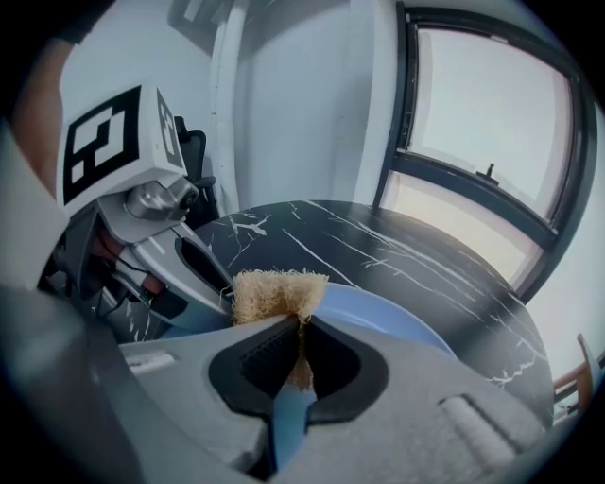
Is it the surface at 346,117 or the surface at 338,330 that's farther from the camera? surface at 346,117
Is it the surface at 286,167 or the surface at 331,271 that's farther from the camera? surface at 286,167
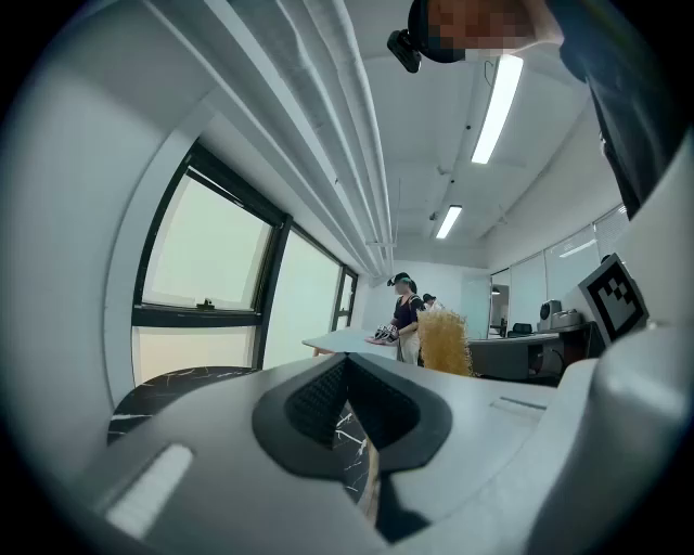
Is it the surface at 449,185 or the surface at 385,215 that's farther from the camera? surface at 449,185
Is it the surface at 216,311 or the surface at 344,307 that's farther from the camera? surface at 344,307
